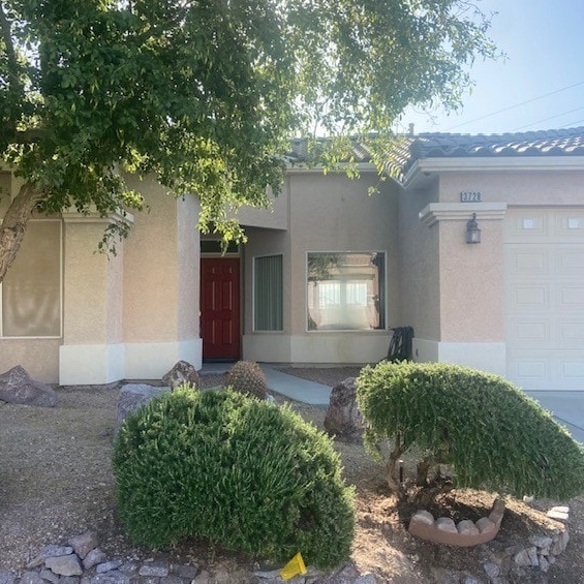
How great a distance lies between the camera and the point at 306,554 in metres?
3.08

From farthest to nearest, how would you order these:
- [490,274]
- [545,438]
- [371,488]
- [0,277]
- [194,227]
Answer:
[194,227], [490,274], [0,277], [371,488], [545,438]

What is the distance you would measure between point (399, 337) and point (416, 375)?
22.2ft

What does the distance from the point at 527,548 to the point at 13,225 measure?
237 inches

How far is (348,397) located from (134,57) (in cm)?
366

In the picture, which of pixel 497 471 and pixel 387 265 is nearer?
pixel 497 471

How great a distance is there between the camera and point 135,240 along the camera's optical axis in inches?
375

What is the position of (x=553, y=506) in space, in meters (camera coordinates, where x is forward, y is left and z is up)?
(4.40, -2.07, -1.70)

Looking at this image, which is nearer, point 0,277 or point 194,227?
point 0,277

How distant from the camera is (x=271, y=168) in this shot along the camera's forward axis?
19.6 ft

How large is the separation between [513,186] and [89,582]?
7696 mm

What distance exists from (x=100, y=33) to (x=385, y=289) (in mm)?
8234

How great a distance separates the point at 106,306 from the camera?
8750 mm

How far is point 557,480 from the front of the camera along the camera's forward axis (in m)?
3.53

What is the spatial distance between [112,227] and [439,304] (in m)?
4.82

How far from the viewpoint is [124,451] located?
3.41 meters

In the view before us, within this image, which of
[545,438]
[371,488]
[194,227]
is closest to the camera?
[545,438]

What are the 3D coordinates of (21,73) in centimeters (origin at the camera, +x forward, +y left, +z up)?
(521, 246, 198)

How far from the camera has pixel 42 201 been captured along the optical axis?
22.7ft

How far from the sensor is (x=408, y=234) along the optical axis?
1074 cm

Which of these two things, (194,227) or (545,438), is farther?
(194,227)

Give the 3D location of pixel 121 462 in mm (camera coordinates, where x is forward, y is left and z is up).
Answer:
(3364, 1013, -1014)

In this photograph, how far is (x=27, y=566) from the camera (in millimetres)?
3224
